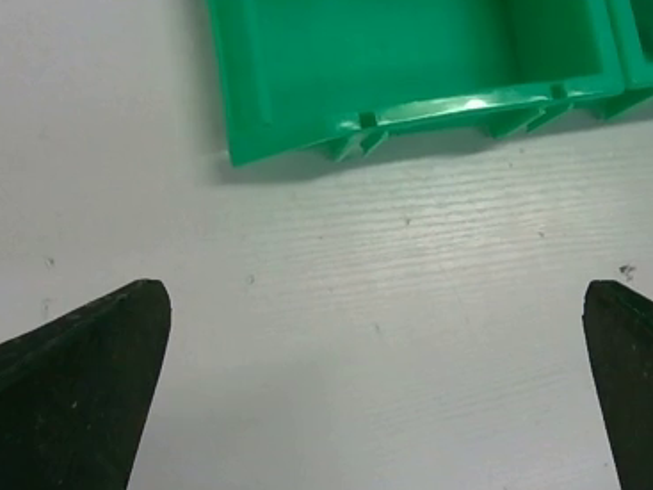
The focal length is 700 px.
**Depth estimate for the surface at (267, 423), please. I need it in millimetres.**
around 343 millimetres

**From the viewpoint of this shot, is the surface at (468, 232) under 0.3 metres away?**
no

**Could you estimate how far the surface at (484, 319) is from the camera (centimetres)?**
around 36 centimetres

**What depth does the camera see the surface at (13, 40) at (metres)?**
around 0.35 metres

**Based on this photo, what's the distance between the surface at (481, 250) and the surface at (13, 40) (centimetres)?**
around 25 centimetres

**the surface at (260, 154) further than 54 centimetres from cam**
no

